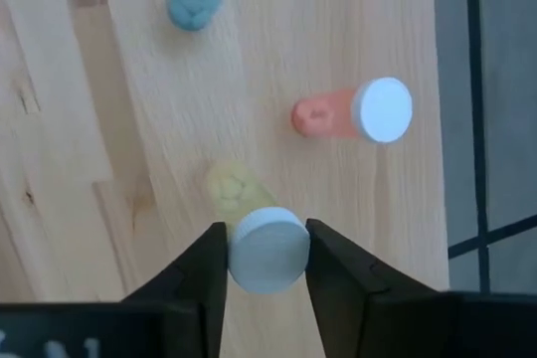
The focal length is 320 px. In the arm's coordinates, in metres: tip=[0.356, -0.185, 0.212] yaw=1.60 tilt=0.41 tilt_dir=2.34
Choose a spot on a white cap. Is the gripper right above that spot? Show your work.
White cap: pixel (268, 248)
Spot straight below the gripper: (261, 236)
Offset right in the image: about -0.004 m
Offset up in the image: about 0.001 m
Image right, in the arm's axes = (cos(yaw), sin(yaw)) = (cos(1.60), sin(1.60)) = (-0.029, 1.000)
Image up, in the arm's axes = (-sin(yaw), cos(yaw)) = (-1.000, -0.029)
Move = offset right * image right + offset up * image up = -0.004 * (-0.029, 1.000) + 0.001 * (-1.000, -0.029) = (-0.001, -0.004) m
Goal = tip + move = (0.356, -0.185) + (-0.001, -0.004) = (0.355, -0.189) m
Distance to move = sqrt((-0.001)^2 + (-0.004)^2) = 0.004 m
Lined up (within 0.02 m)? 0.004 < 0.02, so yes
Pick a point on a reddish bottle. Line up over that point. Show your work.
Reddish bottle: pixel (319, 115)
Spot straight below the gripper: (261, 236)
Offset right in the image: about 0.054 m
Offset up in the image: about 0.048 m
Image right, in the arm's axes = (cos(yaw), sin(yaw)) = (cos(1.60), sin(1.60)) = (-0.029, 1.000)
Image up, in the arm's axes = (-sin(yaw), cos(yaw)) = (-1.000, -0.029)
Move = offset right * image right + offset up * image up = 0.054 * (-0.029, 1.000) + 0.048 * (-1.000, -0.029) = (-0.050, 0.053) m
Goal = tip + move = (0.356, -0.185) + (-0.050, 0.053) = (0.306, -0.132) m
Distance to move = sqrt((-0.050)^2 + 0.053^2) = 0.073 m
Lined up already (within 0.02 m)? 0.073 >= 0.02, so no
